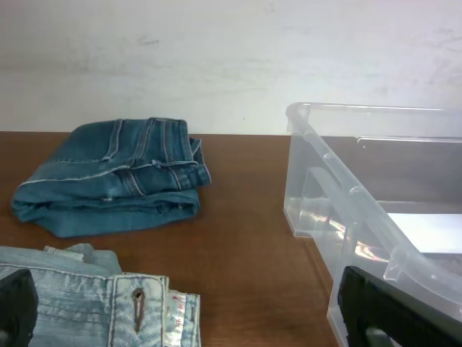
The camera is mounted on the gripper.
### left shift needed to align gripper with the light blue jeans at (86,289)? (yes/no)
yes

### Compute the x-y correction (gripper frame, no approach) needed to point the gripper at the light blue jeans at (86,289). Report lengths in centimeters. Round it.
8 centimeters left, 11 centimeters down

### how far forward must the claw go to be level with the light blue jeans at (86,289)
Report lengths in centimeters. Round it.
~11 centimeters

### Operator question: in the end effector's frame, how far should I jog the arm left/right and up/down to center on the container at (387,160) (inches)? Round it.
10 inches right, 3 inches down

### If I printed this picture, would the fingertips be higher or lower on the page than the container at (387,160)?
lower

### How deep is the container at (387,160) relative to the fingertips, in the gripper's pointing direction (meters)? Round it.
~0.30 meters

